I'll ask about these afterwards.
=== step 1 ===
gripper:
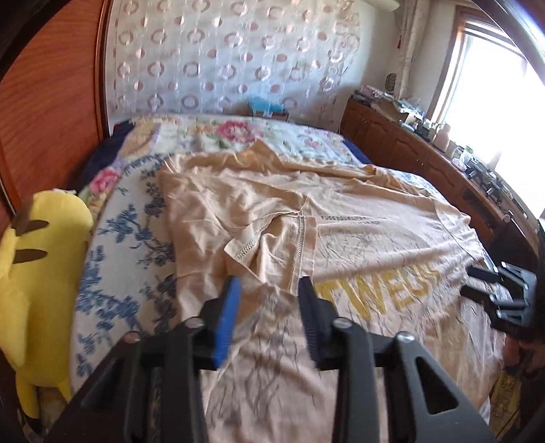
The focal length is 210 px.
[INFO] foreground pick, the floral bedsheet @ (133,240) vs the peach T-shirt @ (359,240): floral bedsheet
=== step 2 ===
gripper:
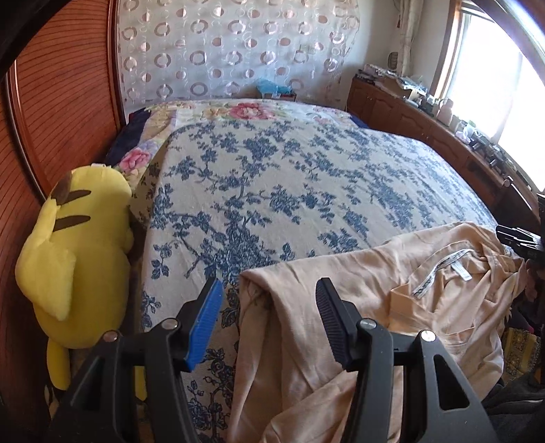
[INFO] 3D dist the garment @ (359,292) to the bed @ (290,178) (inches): 6.4
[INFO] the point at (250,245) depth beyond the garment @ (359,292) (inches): 1.7
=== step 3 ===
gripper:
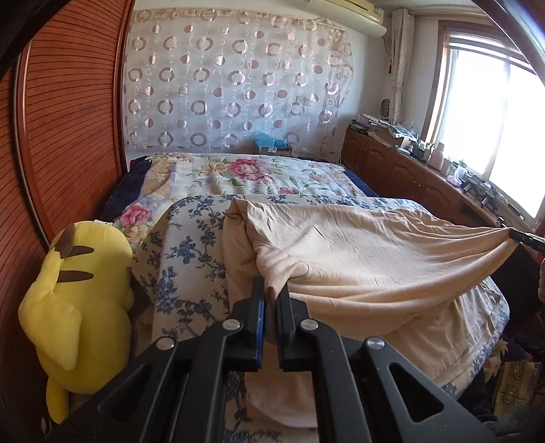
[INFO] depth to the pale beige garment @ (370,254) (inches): 11.5
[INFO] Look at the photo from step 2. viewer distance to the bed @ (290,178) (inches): 10.2
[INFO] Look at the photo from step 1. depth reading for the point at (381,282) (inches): 7.6
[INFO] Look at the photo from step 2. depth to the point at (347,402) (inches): 3.4
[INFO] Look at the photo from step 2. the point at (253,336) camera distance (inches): 4.9
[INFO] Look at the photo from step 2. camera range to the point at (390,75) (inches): 53.5
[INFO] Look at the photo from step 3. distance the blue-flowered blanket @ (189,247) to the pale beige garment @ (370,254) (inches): 10.3
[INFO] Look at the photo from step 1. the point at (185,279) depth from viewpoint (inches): 5.7
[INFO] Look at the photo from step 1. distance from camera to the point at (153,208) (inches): 8.0
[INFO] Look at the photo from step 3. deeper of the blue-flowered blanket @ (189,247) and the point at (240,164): point at (240,164)
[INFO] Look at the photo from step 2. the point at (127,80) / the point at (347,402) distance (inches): 90.4
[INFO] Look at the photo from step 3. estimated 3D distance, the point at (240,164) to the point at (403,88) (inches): 77.9
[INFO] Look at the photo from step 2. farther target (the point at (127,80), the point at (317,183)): point at (127,80)
